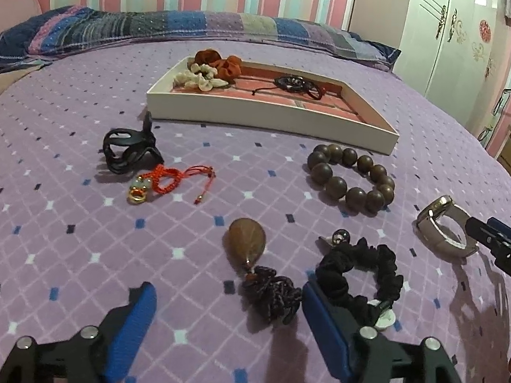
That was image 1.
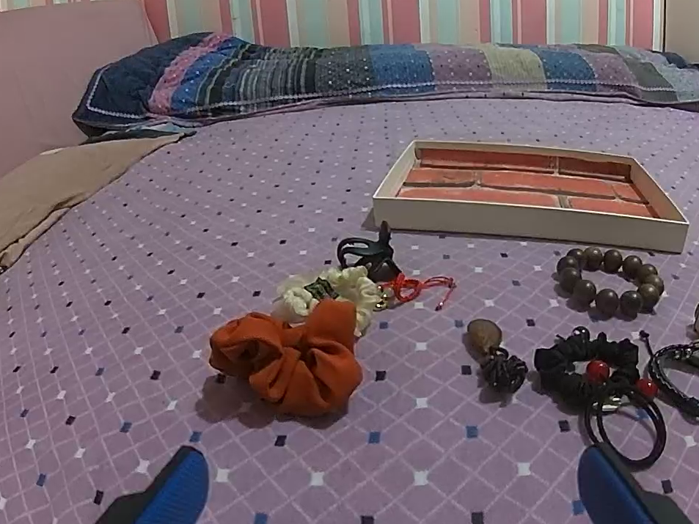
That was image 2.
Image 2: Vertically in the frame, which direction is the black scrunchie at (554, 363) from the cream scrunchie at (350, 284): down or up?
down

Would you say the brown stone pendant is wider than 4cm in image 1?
no

